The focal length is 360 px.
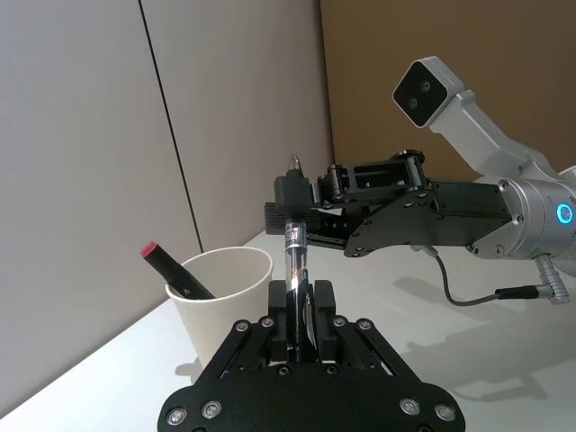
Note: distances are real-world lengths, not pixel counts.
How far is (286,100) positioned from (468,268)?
0.447 m

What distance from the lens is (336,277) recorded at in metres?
0.472

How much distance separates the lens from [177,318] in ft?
1.447

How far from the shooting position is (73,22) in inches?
14.05

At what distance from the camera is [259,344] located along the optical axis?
14.2 cm

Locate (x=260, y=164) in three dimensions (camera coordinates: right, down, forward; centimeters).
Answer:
(-4.8, -9.7, 64.3)

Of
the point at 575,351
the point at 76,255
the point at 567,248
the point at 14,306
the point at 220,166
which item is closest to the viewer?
the point at 567,248

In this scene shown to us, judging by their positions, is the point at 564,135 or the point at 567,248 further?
the point at 564,135

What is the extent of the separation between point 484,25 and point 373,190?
0.617m

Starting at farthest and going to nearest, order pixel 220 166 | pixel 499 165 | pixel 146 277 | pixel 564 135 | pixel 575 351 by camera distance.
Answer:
pixel 564 135, pixel 220 166, pixel 146 277, pixel 575 351, pixel 499 165

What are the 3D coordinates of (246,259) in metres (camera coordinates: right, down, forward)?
(-0.038, 0.039, 0.330)

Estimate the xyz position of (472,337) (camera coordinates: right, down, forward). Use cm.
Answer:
(18.0, 11.6, 33.9)

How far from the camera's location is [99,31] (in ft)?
1.243

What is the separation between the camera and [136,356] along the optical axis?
383 mm

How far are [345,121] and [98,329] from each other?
64.5 centimetres

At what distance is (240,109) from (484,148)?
0.408 metres

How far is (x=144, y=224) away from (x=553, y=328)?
0.462 m

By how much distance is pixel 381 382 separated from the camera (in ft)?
0.361

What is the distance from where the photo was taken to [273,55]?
643mm

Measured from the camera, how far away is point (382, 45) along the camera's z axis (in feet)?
2.344

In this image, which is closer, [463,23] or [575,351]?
[575,351]

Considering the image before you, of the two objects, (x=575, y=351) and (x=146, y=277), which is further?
(x=146, y=277)

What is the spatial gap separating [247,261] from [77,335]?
0.737 ft
